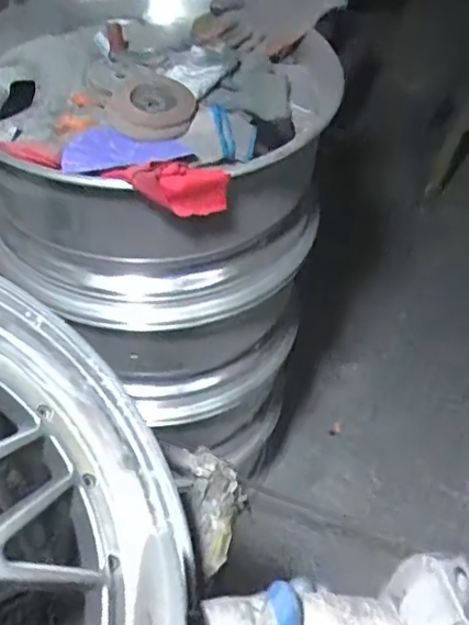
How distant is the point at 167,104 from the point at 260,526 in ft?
2.732

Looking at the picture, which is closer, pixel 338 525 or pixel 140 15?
pixel 140 15

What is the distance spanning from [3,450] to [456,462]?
1.160 m

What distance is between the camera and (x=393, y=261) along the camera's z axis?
5.426 ft

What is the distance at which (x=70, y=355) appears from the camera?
0.514 metres

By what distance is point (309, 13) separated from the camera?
942 mm

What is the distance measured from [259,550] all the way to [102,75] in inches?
34.25

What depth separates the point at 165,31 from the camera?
36.14 inches

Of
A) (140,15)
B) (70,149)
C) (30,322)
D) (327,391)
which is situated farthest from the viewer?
(327,391)

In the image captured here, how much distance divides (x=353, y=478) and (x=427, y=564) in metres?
0.934

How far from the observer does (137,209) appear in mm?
735

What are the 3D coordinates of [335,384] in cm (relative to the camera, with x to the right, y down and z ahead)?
(22.6, 16.3, 147.8)

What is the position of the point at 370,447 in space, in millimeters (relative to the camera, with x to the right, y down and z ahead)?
(291, 289, 1407)

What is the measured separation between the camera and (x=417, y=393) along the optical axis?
4.989ft

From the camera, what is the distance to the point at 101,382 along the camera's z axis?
1.700ft

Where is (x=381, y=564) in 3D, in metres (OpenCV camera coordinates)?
(0.288, 0.493, 1.279)

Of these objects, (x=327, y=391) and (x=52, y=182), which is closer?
(x=52, y=182)

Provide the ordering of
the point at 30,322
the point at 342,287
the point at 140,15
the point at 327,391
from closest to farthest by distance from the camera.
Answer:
1. the point at 30,322
2. the point at 140,15
3. the point at 327,391
4. the point at 342,287

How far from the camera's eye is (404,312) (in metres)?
1.633

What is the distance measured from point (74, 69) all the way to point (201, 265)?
31.5cm

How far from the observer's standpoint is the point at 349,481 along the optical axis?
4.453ft

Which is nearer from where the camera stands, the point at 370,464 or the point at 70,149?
the point at 70,149

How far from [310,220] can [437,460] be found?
2.480 feet
